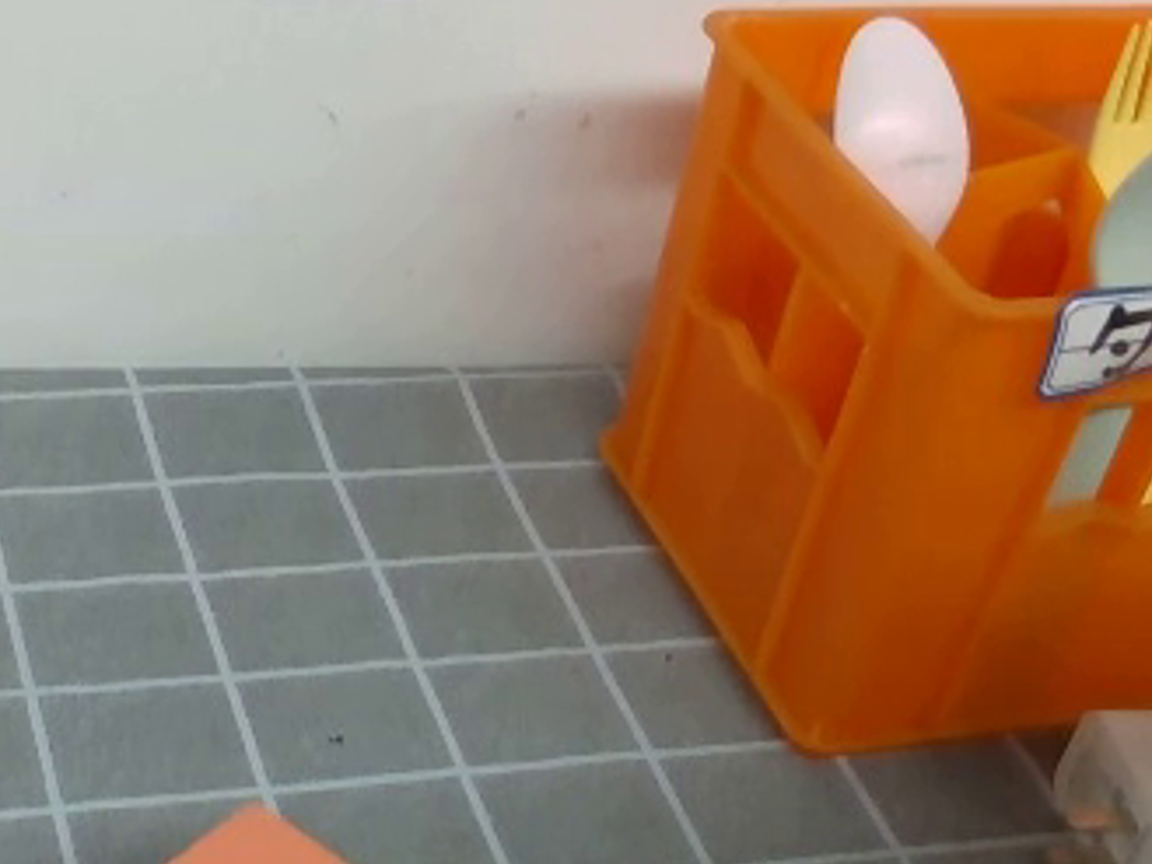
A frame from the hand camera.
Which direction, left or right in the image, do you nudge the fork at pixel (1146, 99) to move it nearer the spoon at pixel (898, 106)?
left

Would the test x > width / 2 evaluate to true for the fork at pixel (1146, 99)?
yes

